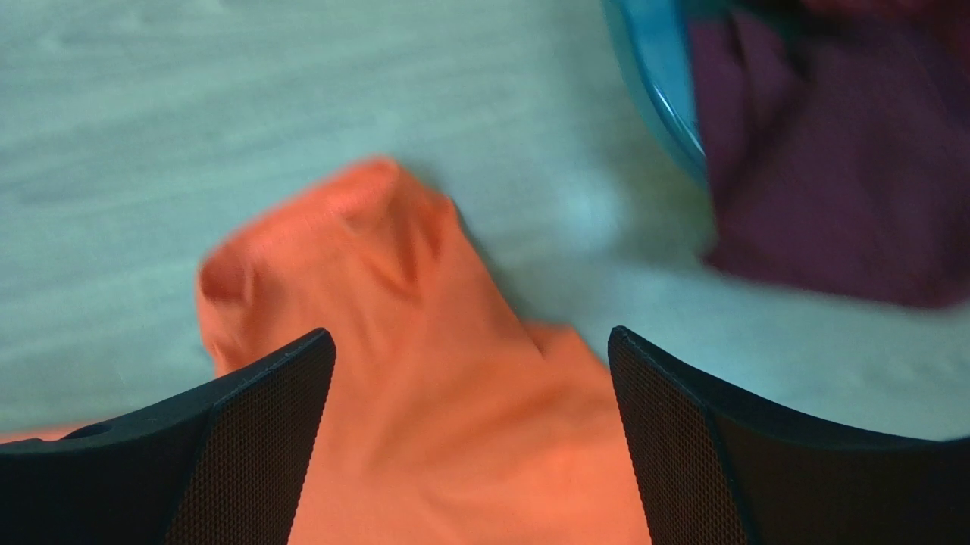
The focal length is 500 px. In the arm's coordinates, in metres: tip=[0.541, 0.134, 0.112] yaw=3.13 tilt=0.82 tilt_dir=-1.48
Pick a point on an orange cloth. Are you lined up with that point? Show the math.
Orange cloth: pixel (473, 455)
Going straight down, the gripper lands at: (498, 307)
Error right in the picture ≈ -0.014 m
Error up in the picture ≈ -0.076 m
Picture right, in the arm's axes = (cos(yaw), sin(yaw)) = (cos(3.13), sin(3.13)) = (-1.000, 0.012)
Picture up, in the arm's axes = (-sin(yaw), cos(yaw)) = (-0.012, -1.000)
Move = error right × picture right + error up × picture up = -0.014 × (-1.000, 0.012) + (-0.076) × (-0.012, -1.000) = (0.015, 0.076) m
Goal = tip + move = (0.541, 0.134) + (0.015, 0.076) = (0.556, 0.210) m
Distance to move = √(0.015² + 0.076²) = 0.077 m
Lined up (within 0.02 m)? 0.077 ≥ 0.02, so no
